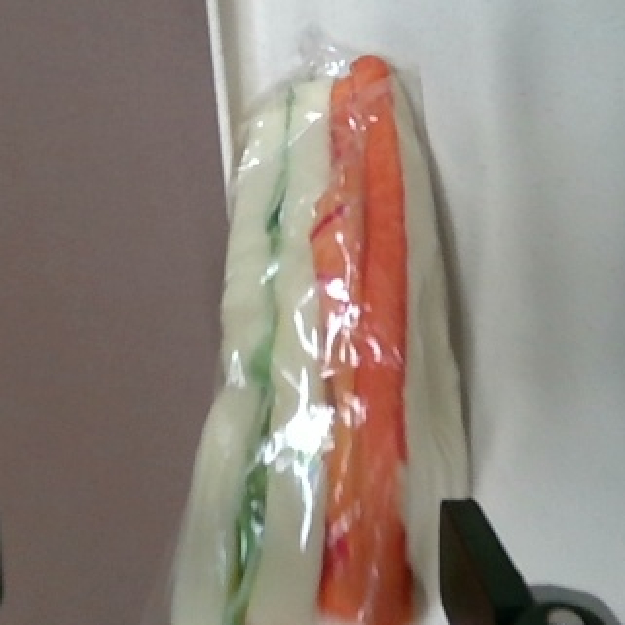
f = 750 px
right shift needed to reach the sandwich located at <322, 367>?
yes
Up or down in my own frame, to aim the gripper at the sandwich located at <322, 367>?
up
